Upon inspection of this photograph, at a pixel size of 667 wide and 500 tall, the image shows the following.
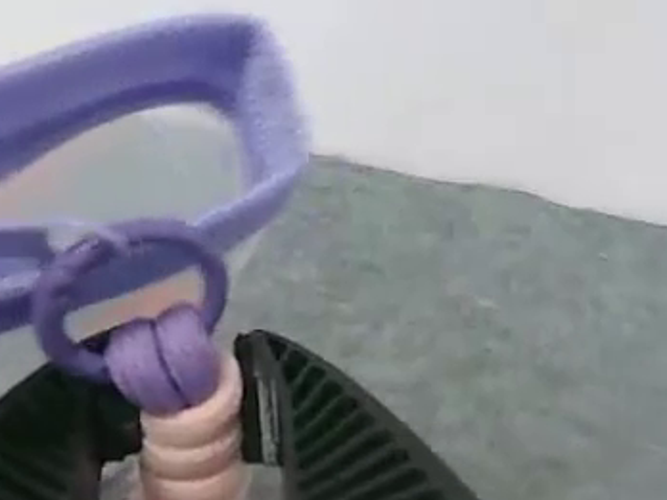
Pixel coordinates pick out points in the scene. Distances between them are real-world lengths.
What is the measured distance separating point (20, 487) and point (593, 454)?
0.996 feet

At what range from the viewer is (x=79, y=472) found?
97mm

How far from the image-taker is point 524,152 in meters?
0.499

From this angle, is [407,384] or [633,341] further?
[633,341]

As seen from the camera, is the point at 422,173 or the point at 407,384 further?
the point at 422,173

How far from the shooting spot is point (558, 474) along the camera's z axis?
0.346 m

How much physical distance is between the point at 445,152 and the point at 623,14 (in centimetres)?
11.8

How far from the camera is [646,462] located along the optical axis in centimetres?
36.1

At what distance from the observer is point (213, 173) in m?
0.464

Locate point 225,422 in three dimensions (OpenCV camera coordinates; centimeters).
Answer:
(-1.4, 2.2, 11.0)

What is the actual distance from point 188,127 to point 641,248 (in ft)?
0.852

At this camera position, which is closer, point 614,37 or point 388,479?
point 388,479

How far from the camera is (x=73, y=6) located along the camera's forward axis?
46.6 centimetres

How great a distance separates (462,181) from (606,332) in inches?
5.05

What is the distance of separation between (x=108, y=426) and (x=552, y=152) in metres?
0.426

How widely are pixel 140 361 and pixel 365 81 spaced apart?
15.54 inches

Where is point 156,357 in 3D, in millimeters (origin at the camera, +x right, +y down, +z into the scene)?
(-21, 13, 105)

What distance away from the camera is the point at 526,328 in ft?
1.355

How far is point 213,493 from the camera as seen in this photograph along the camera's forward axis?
11.0cm

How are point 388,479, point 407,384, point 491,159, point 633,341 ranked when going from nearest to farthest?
point 388,479
point 407,384
point 633,341
point 491,159

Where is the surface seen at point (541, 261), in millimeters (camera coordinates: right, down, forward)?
(106, 5, 459)

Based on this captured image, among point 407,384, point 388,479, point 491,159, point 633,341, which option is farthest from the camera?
point 491,159

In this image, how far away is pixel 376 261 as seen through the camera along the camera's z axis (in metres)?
0.431
